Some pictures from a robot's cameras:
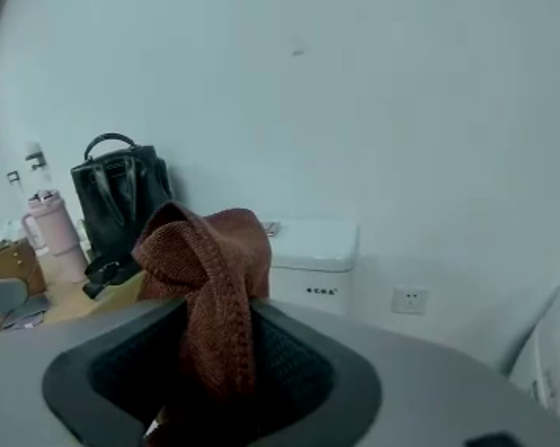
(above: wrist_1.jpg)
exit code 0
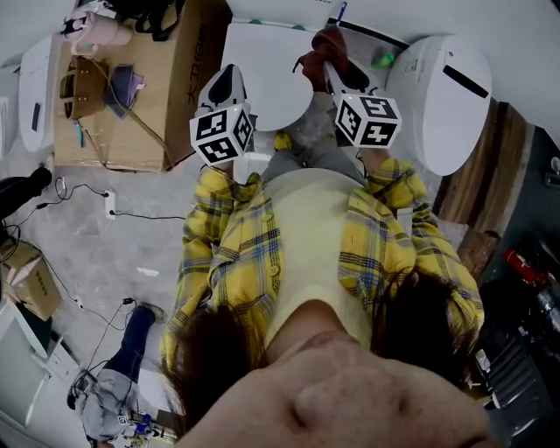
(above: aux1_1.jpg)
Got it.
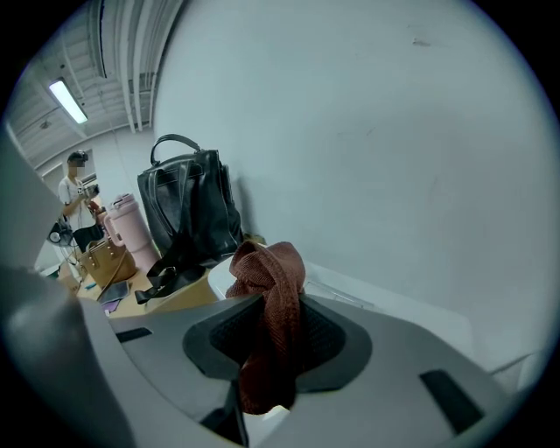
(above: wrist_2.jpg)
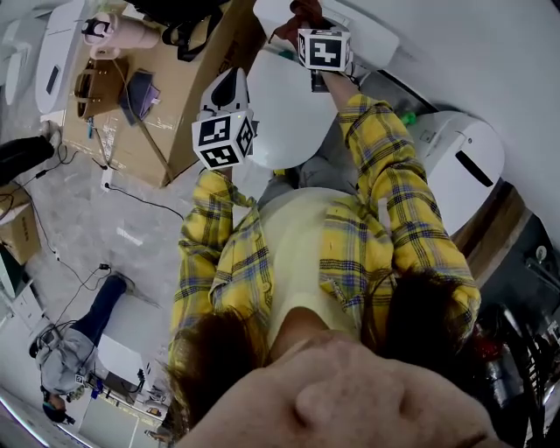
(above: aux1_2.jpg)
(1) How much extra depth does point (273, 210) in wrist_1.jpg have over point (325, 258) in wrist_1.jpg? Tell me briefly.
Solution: Around 24.5 cm deeper.
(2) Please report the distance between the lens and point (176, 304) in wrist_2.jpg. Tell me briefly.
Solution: About 23.8 cm.
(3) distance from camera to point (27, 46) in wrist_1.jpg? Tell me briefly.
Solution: The depth is 64.3 cm.
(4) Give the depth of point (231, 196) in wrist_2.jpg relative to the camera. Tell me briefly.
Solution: Roughly 34.3 cm from the viewpoint.
